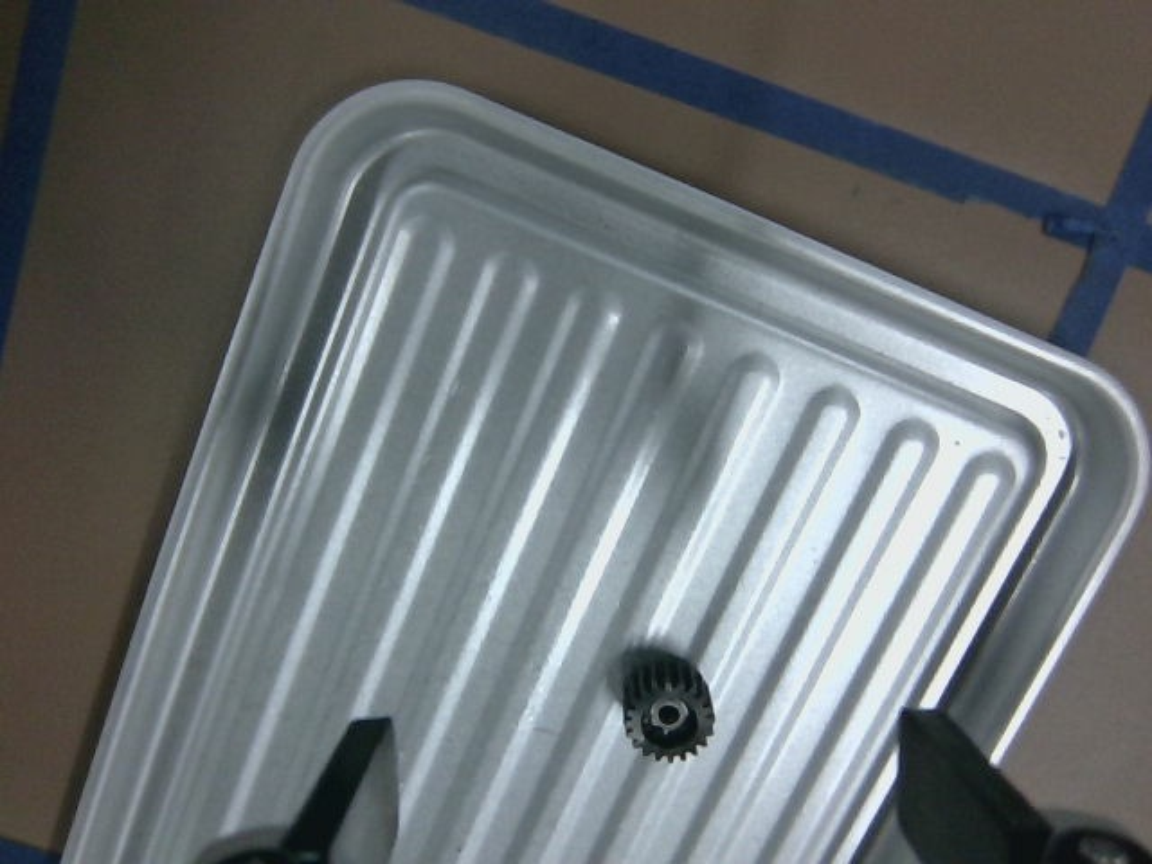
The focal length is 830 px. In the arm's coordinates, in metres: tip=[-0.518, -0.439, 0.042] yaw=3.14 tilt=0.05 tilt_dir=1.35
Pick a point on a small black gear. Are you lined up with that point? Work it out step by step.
Small black gear: pixel (670, 719)
Spot straight below the gripper: (632, 649)
Gap right in the image ≈ 0.009 m
Gap up in the image ≈ -0.014 m
Image right, in the arm's axes = (cos(yaw), sin(yaw)) = (cos(3.14), sin(3.14)) = (-1.000, 0.002)
Image up, in the arm's axes = (-sin(yaw), cos(yaw)) = (-0.002, -1.000)
Move = gap right · image right + gap up · image up = 0.009 · (-1.000, 0.002) + (-0.014) · (-0.002, -1.000) = (-0.009, 0.014) m
New position = tip + move = (-0.518, -0.439) + (-0.009, 0.014) = (-0.527, -0.425) m
Length of the move = √((-0.009)² + 0.014²) = 0.017 m
Lined up (within 0.02 m)? 0.017 < 0.02, so yes
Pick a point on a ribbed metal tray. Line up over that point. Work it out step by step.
Ribbed metal tray: pixel (553, 414)
Spot straight below the gripper: (632, 649)
Gap right in the image ≈ -0.018 m
Gap up in the image ≈ 0.058 m
Image right, in the arm's axes = (cos(yaw), sin(yaw)) = (cos(3.14), sin(3.14)) = (-1.000, 0.002)
Image up, in the arm's axes = (-sin(yaw), cos(yaw)) = (-0.002, -1.000)
Move = gap right · image right + gap up · image up = -0.018 · (-1.000, 0.002) + 0.058 · (-0.002, -1.000) = (0.018, -0.058) m
New position = tip + move = (-0.518, -0.439) + (0.018, -0.058) = (-0.500, -0.497) m
Length of the move = √(0.018² + (-0.058)²) = 0.061 m
Lined up to begin with (within 0.02 m)? 0.061 ≥ 0.02, so no
